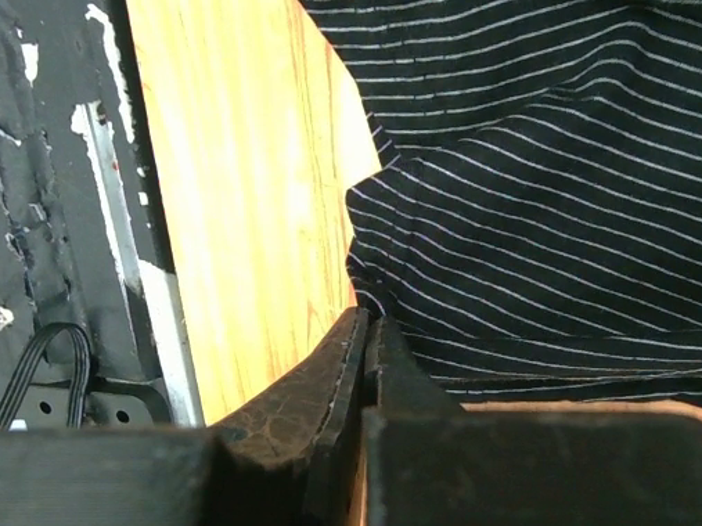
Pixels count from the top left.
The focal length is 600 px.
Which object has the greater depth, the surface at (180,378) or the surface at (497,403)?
The surface at (180,378).

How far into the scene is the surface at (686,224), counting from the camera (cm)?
14.9 centimetres.

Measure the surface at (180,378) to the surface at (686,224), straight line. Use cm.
18.9 centimetres.

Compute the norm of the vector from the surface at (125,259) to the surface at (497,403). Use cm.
14.6 centimetres.

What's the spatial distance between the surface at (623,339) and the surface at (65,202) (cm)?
20.1 centimetres.

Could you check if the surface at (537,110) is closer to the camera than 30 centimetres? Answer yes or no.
Yes.

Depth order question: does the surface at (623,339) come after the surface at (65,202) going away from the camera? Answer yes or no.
No.

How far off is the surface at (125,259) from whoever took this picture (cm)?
23.0 centimetres.

